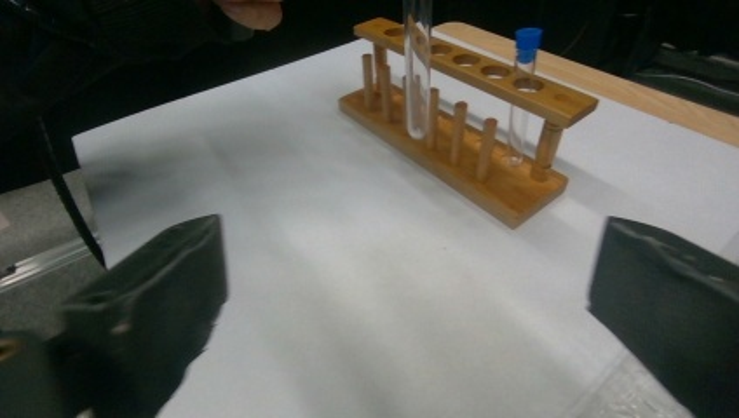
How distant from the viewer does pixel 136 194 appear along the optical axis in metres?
0.351

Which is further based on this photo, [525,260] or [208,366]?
[525,260]

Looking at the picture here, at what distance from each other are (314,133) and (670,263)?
0.365 meters

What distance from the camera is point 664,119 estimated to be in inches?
16.26

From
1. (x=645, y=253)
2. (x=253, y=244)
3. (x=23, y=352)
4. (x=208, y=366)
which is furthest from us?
(x=253, y=244)

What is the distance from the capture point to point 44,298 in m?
1.056

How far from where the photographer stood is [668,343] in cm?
6.9

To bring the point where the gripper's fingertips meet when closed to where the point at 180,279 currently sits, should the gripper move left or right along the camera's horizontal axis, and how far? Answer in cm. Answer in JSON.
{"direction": "left", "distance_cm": 4.4}

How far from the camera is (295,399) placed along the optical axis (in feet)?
0.698

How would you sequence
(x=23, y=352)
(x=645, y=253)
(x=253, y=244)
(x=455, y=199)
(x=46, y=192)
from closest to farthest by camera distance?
(x=23, y=352), (x=645, y=253), (x=253, y=244), (x=455, y=199), (x=46, y=192)

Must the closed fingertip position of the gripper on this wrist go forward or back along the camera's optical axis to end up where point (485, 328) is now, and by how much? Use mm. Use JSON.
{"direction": "forward", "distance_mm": 123}

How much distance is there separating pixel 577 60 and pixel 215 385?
5.348 feet

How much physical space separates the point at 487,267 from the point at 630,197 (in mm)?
145

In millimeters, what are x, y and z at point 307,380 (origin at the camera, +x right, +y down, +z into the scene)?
(-35, 100, 220)

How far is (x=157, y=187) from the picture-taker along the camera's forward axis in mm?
357

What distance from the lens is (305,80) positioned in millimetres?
491

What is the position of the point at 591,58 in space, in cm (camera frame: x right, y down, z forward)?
(83.8, -56.8, 140.6)

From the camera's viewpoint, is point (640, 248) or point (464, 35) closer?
point (640, 248)

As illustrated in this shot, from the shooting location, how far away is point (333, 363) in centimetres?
22.6

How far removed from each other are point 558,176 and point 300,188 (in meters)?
0.219

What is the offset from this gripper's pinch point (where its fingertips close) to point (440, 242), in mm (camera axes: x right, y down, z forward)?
(45, 17, 174)

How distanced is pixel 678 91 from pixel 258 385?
75.99 inches

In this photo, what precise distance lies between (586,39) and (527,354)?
4.982 ft

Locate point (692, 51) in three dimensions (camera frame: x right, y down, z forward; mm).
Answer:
(1478, -722, 1711)

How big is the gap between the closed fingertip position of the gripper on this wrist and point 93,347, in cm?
7.6

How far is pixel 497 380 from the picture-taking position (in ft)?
0.697

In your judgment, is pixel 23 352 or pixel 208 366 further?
pixel 208 366
